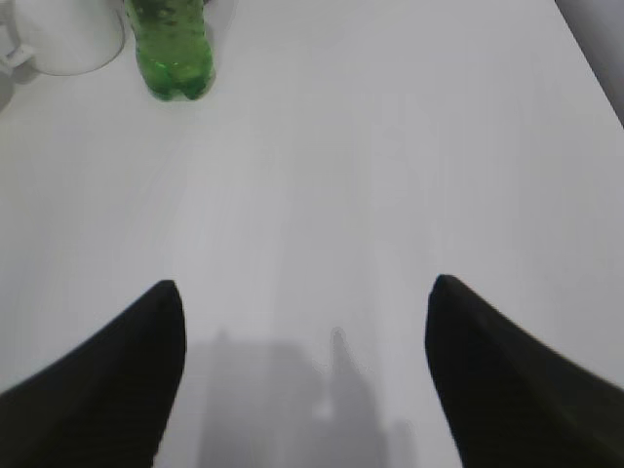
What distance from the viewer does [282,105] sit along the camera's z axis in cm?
36.5

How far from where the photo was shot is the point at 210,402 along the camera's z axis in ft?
0.786

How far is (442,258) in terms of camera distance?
0.963 ft

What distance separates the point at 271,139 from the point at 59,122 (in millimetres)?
149

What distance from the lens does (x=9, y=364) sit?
0.243 metres

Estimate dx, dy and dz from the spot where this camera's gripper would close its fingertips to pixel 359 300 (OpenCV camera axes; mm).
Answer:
(27, 23, 153)

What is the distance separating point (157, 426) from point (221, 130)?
26.8 centimetres

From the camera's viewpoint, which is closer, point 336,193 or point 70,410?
point 70,410

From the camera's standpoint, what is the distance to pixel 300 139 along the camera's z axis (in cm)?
34.5

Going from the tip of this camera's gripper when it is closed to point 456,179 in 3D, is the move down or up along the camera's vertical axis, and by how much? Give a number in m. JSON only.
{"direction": "up", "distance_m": 0.051}

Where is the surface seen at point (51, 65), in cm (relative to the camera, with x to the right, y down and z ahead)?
(-18.8, -10.8, 34.5)

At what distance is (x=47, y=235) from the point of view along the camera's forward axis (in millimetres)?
286

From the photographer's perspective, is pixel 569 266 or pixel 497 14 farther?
pixel 497 14

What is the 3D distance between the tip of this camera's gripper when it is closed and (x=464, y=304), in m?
0.039

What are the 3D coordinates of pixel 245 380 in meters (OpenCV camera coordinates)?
(-0.035, 0.085, 0.247)

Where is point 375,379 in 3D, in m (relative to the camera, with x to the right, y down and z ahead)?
(0.032, 0.085, 0.251)

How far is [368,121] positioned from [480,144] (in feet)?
0.274

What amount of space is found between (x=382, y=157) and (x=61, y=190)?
0.698 ft

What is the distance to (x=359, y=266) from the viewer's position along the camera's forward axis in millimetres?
287

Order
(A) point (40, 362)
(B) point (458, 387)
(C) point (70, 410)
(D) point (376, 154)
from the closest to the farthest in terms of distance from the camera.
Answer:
(C) point (70, 410) < (B) point (458, 387) < (A) point (40, 362) < (D) point (376, 154)

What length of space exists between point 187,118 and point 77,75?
9.8 cm

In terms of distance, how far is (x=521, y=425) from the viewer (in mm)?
74

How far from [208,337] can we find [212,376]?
0.068 ft

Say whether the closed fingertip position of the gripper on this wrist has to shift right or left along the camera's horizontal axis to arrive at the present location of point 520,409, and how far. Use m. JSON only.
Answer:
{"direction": "right", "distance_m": 0.033}

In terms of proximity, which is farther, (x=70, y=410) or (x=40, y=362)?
(x=40, y=362)

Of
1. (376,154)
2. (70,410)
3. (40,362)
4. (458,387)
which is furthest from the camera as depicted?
(376,154)

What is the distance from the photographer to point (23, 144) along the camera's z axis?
1.070 feet
